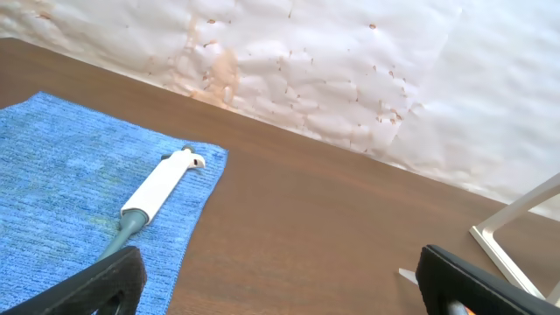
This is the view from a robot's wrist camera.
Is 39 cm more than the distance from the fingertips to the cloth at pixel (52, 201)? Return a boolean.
true
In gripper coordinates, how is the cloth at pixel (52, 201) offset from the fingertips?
left: 22.8 cm, then down: 8.7 cm, then forward: 14.4 cm
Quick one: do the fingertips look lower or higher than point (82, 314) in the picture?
higher
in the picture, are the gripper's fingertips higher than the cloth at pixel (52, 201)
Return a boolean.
false
